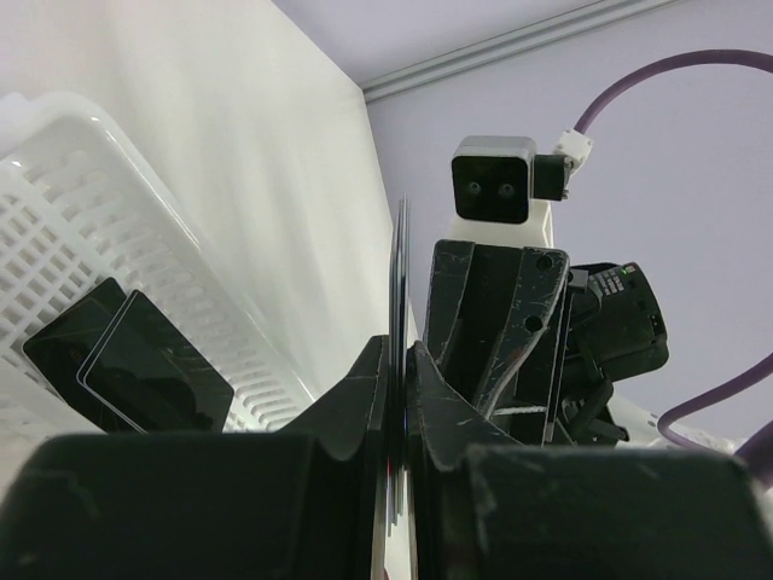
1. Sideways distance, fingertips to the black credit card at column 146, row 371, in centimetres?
Left 11.5 centimeters.
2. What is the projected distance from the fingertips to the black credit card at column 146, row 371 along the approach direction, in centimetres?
Roughly 2.8 centimeters.
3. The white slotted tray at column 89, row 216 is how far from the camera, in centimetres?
Roughly 20.6 centimeters.
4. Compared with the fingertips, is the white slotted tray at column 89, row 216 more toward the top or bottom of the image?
Top.
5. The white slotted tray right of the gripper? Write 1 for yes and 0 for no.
0
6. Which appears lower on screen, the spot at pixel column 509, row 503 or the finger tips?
The spot at pixel column 509, row 503.
